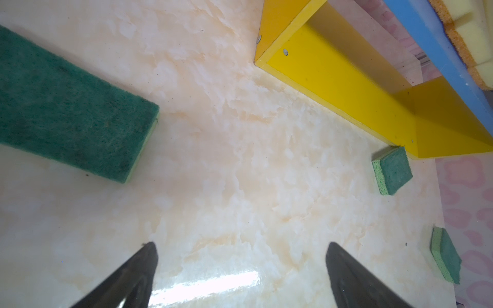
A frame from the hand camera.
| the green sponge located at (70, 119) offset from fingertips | left 12.4cm, then up 5.2cm, then forward 6.5cm |
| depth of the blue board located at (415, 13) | 15.3cm |
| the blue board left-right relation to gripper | right |
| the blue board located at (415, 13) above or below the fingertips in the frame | above |
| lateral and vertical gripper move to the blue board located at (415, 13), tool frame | right 15.7cm, then up 12.3cm |
